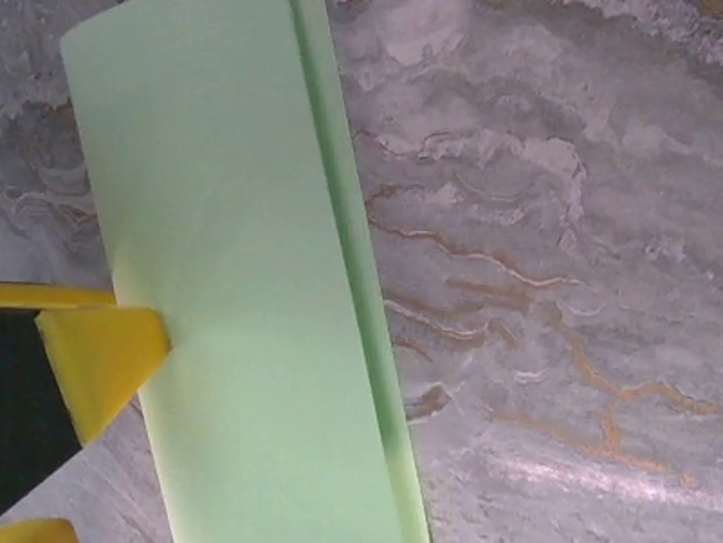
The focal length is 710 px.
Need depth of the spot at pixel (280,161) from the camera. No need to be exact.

19 centimeters

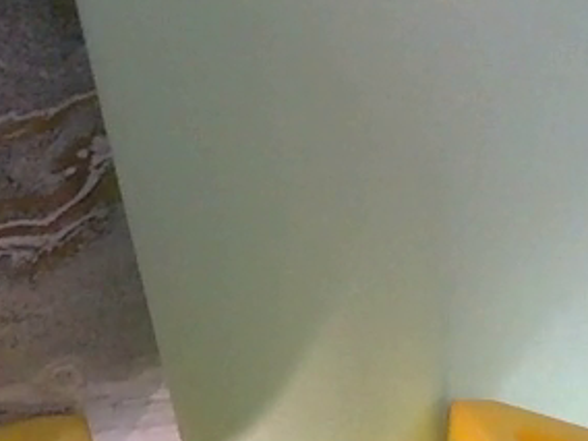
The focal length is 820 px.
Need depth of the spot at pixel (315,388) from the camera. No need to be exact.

10 centimeters

